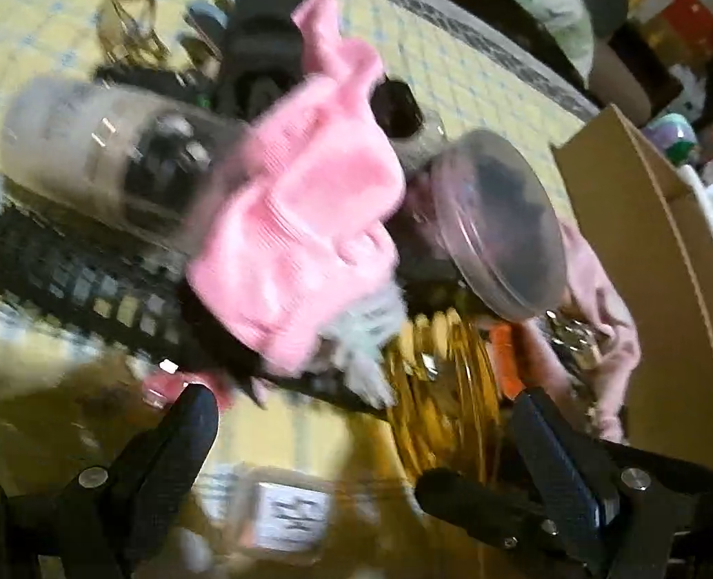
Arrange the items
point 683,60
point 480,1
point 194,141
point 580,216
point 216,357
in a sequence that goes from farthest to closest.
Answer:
point 683,60
point 480,1
point 580,216
point 216,357
point 194,141

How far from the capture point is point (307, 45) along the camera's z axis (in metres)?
0.180

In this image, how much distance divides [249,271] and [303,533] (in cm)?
8.8

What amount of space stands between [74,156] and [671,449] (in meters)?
0.383

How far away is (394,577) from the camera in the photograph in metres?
0.148

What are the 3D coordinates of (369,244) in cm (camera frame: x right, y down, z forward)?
(0.5, -1.6, 14.8)

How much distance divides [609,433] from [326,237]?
224mm

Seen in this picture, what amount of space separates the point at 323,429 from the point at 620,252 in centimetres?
29.8

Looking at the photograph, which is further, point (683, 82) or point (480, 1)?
point (683, 82)

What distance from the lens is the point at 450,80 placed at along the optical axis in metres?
0.351

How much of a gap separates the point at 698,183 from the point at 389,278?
27.01 inches

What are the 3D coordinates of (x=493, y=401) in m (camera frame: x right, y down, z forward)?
(0.056, 0.047, 0.166)

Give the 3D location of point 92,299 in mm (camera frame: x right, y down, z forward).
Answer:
(-88, 4, 123)

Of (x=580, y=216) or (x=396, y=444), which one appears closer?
(x=396, y=444)

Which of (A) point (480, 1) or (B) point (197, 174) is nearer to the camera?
(B) point (197, 174)

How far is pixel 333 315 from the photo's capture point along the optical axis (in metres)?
0.127

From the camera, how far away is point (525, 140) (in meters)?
0.379

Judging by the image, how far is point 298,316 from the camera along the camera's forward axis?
0.117 metres

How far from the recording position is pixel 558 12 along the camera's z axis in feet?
2.614

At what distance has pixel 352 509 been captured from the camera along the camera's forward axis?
0.505 feet

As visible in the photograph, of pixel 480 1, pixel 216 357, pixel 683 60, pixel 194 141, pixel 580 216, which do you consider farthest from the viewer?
pixel 683 60

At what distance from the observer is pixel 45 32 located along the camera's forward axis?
0.159 meters

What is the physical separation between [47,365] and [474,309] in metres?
0.163
